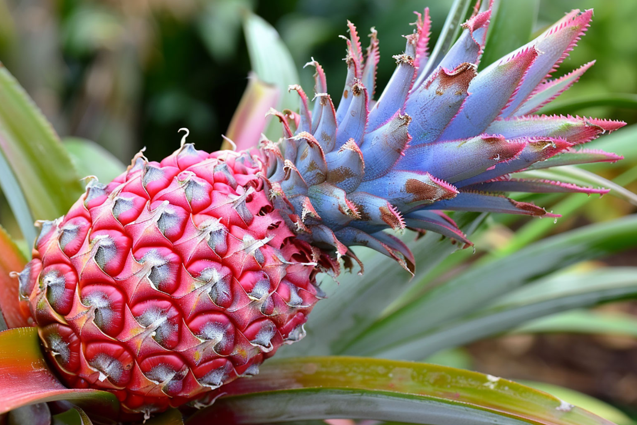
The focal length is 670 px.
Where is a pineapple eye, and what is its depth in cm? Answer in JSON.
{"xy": [110, 363], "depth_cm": 31.5}
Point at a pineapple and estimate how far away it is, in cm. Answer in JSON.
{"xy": [290, 211], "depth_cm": 33.5}
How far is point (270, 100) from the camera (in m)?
0.479
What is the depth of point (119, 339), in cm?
31.3
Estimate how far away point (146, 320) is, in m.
0.310
